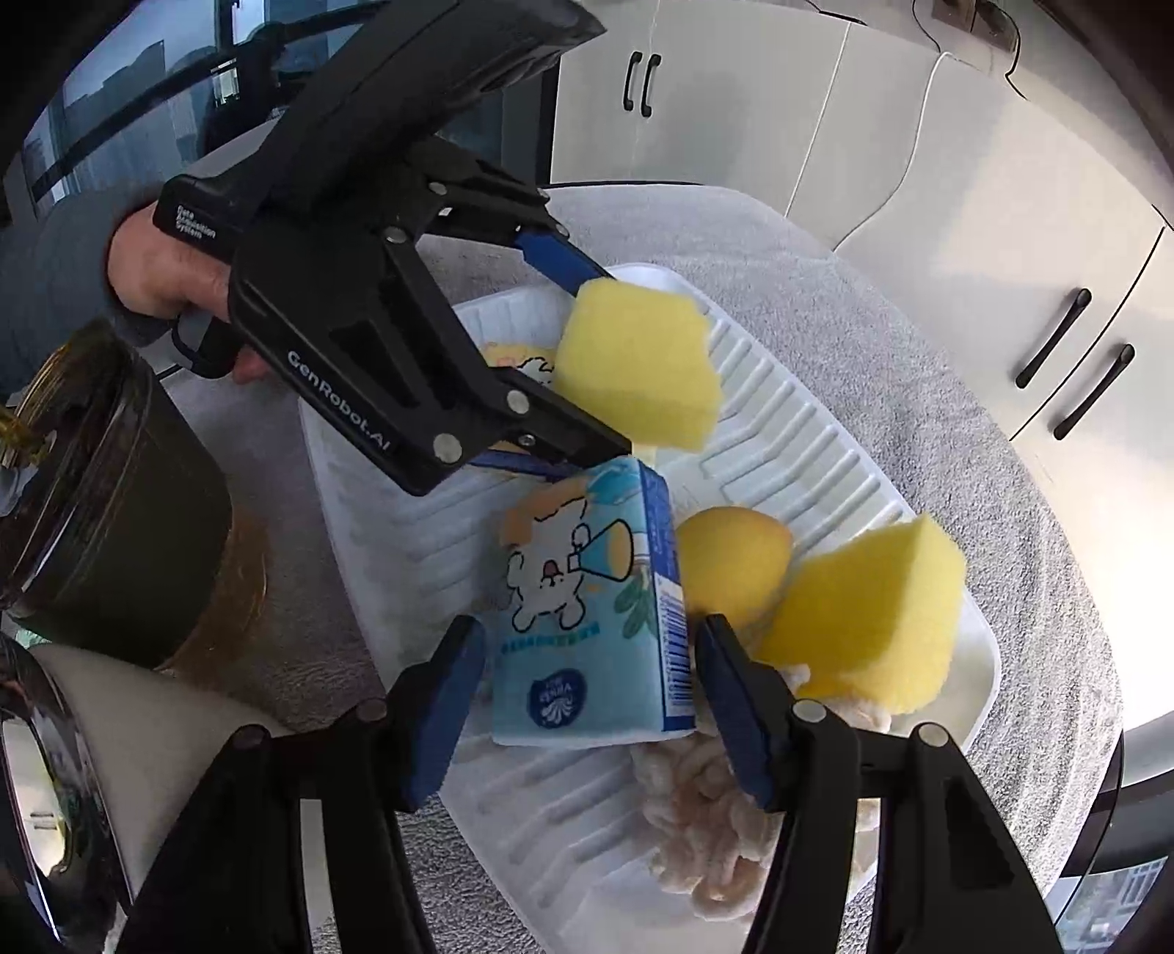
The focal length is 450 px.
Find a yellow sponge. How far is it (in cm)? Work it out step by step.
Location: (633, 362)
Opposite edges: (559, 346), (719, 383)
Size in the image = √((719 − 559)² + (383 − 346)²) = 164 px
Real size ≈ 5.7 cm
Distance = focal length × real size / size in the image = 450 × 5.7 / 164 = 15.6 cm
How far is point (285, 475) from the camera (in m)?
0.166
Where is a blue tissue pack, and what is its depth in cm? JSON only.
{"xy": [593, 637], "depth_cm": 10.4}
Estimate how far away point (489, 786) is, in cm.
11.9
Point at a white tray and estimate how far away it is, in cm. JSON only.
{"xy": [556, 829], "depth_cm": 11.4}
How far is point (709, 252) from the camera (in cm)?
29.8
